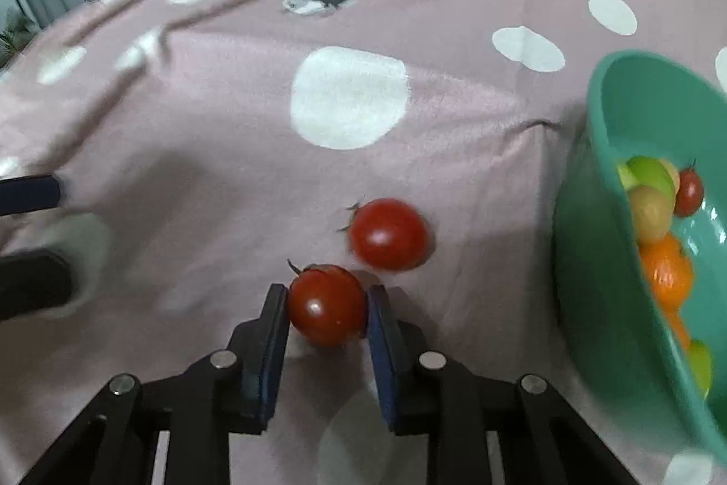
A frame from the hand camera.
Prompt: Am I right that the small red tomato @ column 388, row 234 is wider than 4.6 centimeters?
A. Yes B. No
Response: B. No

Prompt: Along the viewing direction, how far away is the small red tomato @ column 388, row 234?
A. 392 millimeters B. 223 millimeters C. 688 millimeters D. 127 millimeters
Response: D. 127 millimeters

